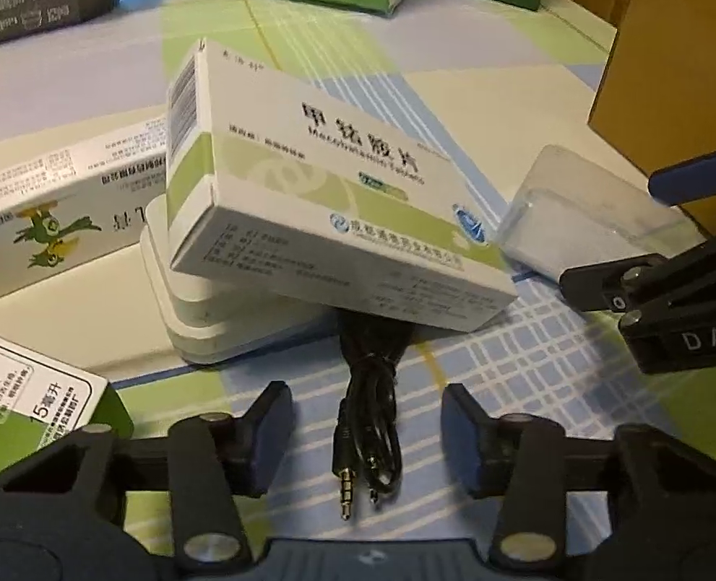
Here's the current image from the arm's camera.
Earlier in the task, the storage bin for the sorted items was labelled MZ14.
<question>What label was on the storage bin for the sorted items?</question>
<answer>The storage bin was labelled MZ14.</answer>
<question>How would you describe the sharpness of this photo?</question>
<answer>Somewhat soft and slightly blurry</answer>
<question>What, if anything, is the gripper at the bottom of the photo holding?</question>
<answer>The gripper isn't holding anything.</answer>
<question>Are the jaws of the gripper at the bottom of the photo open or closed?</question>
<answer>The gripper's jaws are open.</answer>
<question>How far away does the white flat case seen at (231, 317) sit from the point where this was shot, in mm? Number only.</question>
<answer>168</answer>
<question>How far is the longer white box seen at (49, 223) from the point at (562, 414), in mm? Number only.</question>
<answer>198</answer>
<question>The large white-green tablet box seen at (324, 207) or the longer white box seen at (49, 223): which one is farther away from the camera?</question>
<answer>longer white box</answer>
